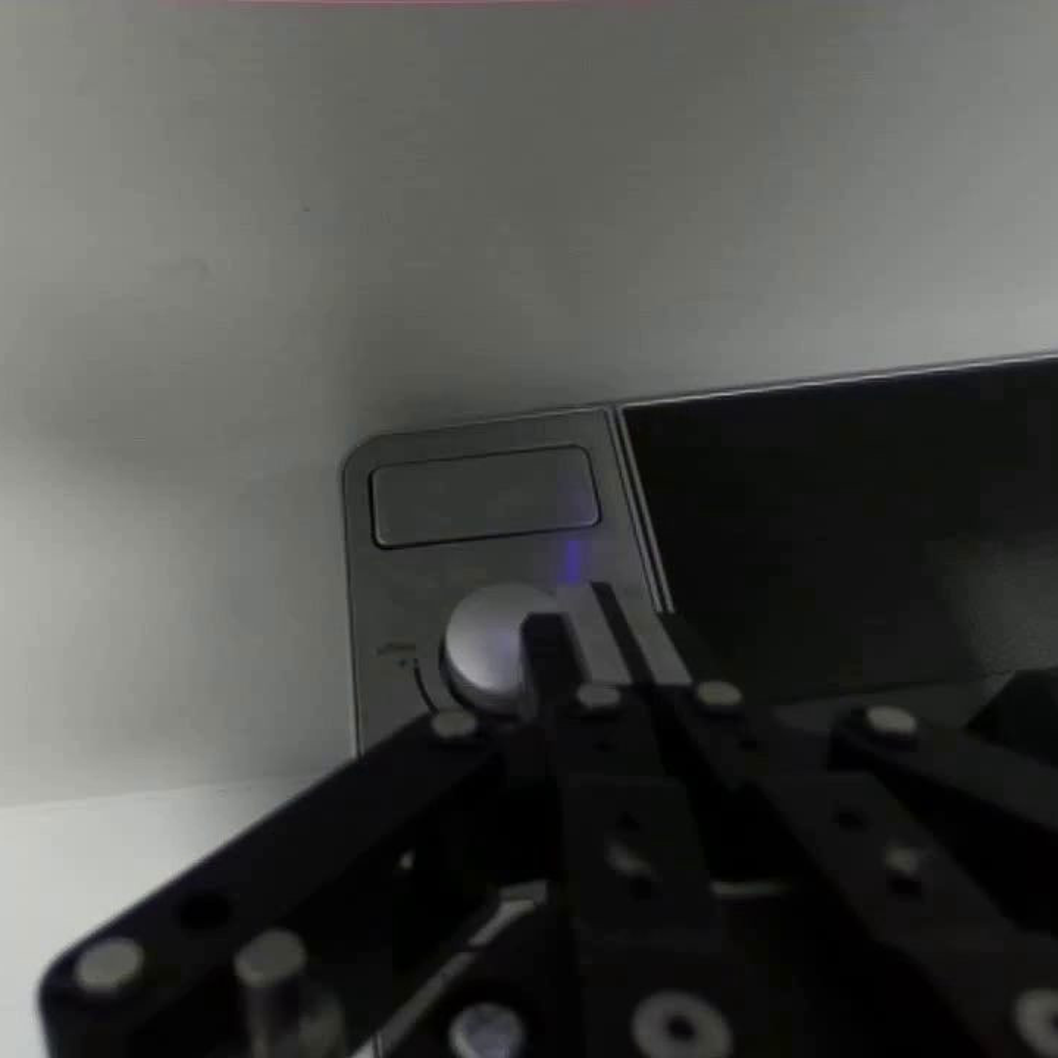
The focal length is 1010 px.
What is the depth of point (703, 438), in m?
0.274
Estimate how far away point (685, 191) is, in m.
0.235
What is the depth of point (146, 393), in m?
0.277
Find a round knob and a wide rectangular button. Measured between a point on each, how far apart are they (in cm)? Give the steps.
Round knob: pixel (487, 639), depth ≈ 23.0 cm
Wide rectangular button: pixel (484, 497), depth ≈ 26.6 cm
Offset across the image ≈ 3.4 cm
Depth offset = 26.6 − 23.0 = 3.6 cm
Straight-line distance = √(offset across the image² + depth offset²) = √(3.4² + 3.6²) = 5.0 cm
